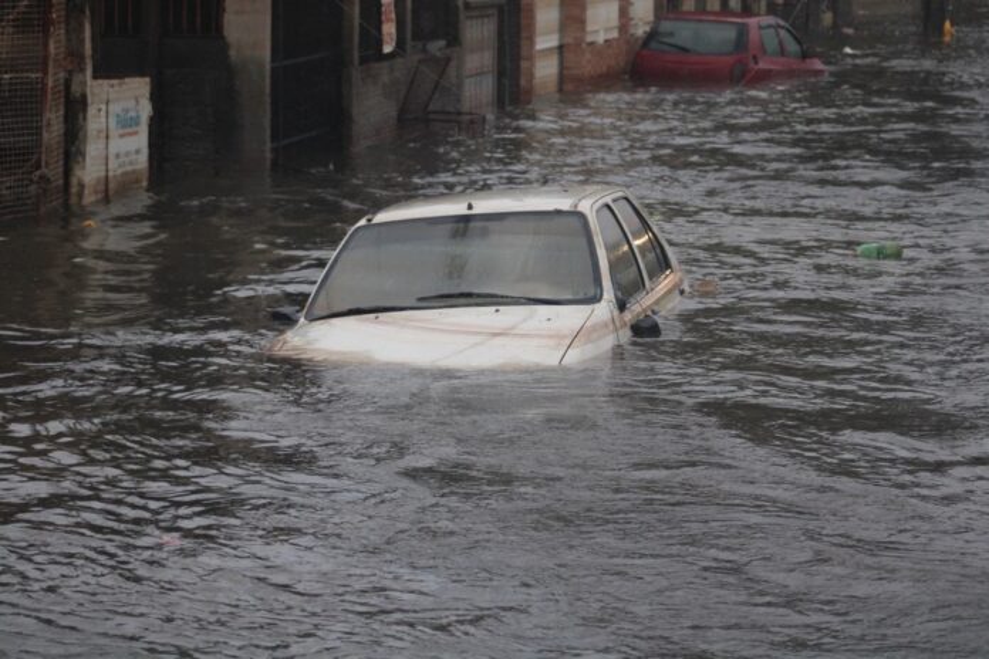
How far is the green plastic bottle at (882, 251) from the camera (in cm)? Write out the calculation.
Endpoints: (855, 251), (903, 251)
True size ≈ 38.2 cm
Apparent size = 903 − 855 = 48 px
Focal length ≈ 2230 px
Depth = focal length × true size ÷ apparent size = 2230 × 38.2 ÷ 48 = 1774.7 cm
